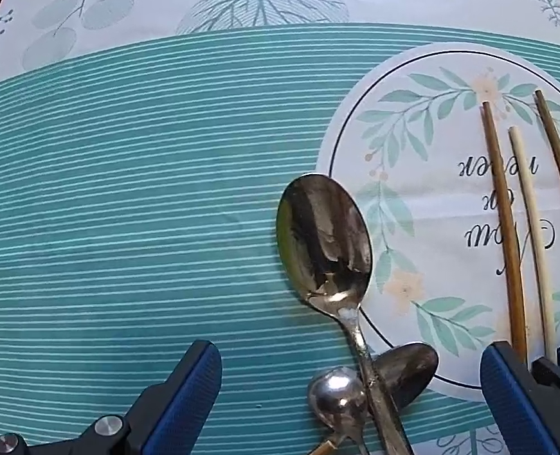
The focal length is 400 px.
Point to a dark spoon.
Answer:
(407, 371)

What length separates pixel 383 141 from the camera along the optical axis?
19.3 centimetres

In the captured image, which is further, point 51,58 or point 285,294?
point 51,58

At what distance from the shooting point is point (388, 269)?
0.601ft

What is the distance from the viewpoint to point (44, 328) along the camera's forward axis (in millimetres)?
187

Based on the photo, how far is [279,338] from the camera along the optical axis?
18.1 centimetres

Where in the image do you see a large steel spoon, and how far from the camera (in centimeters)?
(326, 245), 15.5 centimeters

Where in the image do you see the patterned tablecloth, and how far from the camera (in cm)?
[143,207], 19.4 cm

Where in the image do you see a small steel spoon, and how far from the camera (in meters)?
(339,396), 0.162 meters

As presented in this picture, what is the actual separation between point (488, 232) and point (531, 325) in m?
0.057

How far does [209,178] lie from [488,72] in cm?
17.1

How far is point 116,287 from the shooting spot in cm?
18.9

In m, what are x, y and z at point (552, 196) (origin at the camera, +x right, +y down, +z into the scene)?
(0.152, -0.019, 0.184)

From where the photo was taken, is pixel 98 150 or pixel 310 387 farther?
pixel 98 150

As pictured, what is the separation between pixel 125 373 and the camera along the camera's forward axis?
18.2cm

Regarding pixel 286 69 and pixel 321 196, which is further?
pixel 286 69

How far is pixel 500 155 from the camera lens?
18.7 cm

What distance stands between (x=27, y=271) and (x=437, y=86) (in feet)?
0.833

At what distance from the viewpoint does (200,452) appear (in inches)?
6.84

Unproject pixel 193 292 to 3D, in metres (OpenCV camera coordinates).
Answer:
(-0.042, 0.031, 0.186)

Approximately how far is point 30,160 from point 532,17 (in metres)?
0.340
